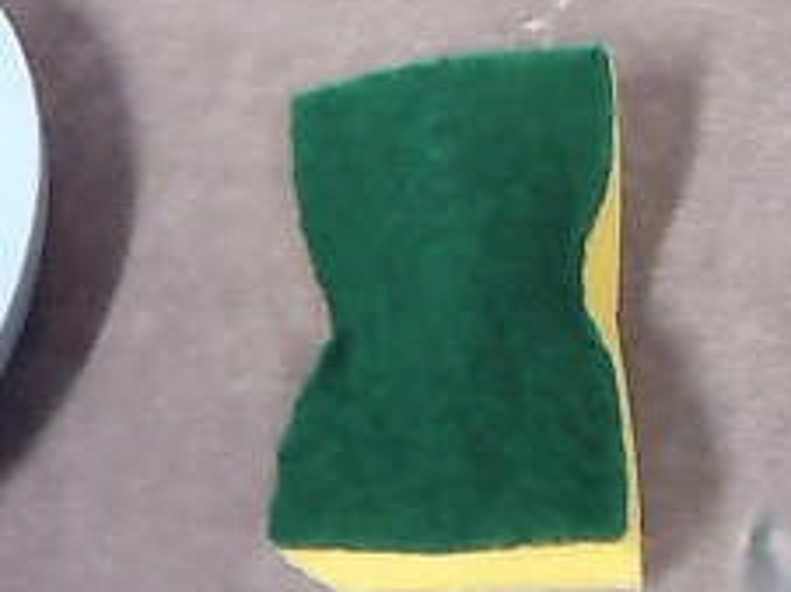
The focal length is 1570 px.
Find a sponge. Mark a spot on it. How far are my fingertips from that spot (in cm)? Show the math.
Where the fingertips would meet: pixel (250, 556), depth ≈ 13.4 cm
Sponge: pixel (460, 446), depth ≈ 28.4 cm
Forward = object depth − fingertip depth = 28.4 − 13.4 = 15.0 cm
Right of the fingertips ≈ 3.8 cm
Down from the fingertips ≈ 0.9 cm
Total distance = √(forward² + right² + down²) = √(15.0² + 3.8² + 0.9²) = 15.5 cm
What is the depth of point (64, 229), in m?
0.380
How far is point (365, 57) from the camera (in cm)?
36.6
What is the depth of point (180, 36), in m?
0.391
